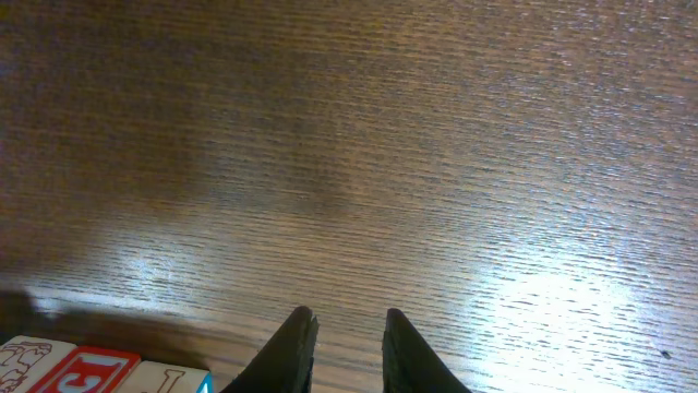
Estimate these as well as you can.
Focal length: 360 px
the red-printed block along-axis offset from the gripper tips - 0.028 metres
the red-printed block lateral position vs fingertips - left by 0.103 metres
